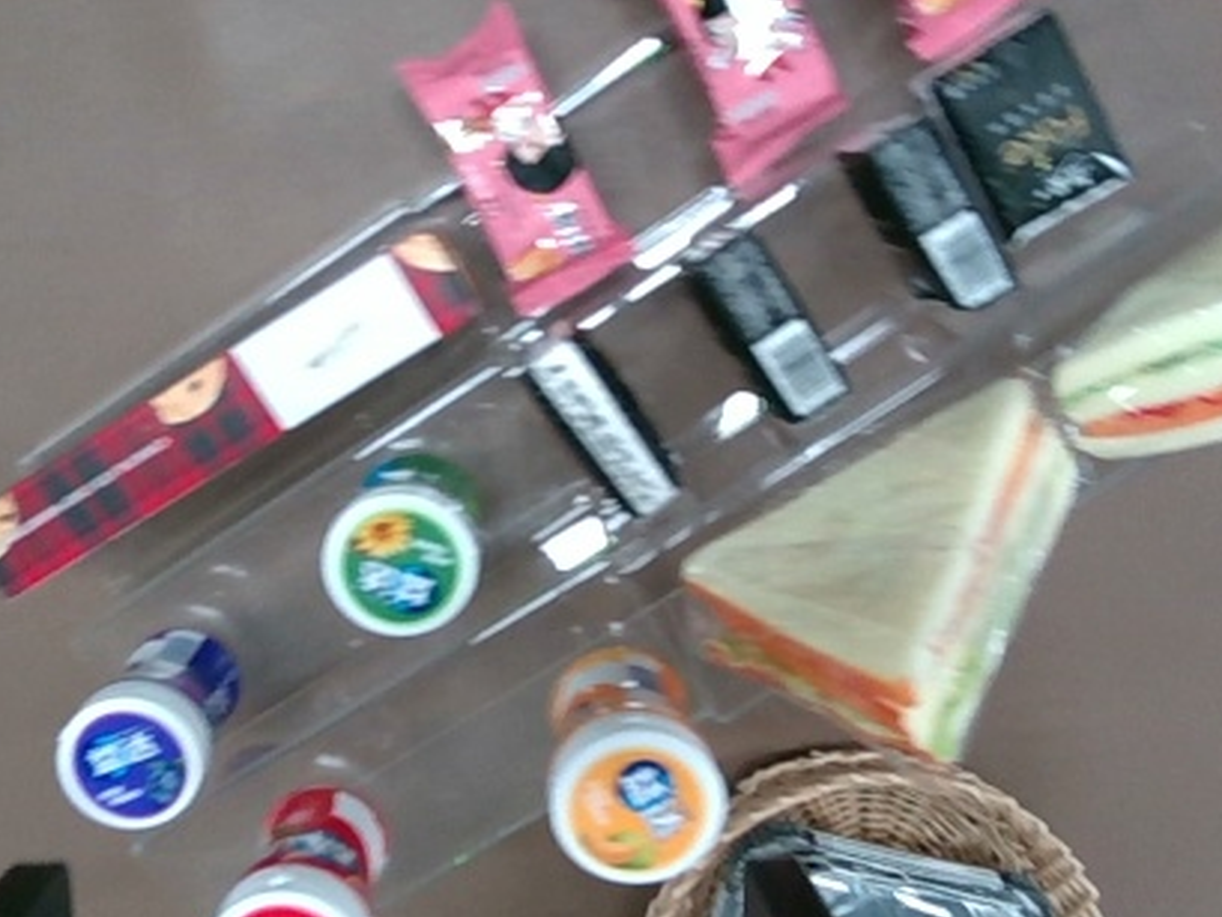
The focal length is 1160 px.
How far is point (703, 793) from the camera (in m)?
0.367
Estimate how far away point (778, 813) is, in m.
0.595
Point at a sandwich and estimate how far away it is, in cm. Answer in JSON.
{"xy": [873, 595], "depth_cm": 35.6}
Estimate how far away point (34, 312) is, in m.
0.573
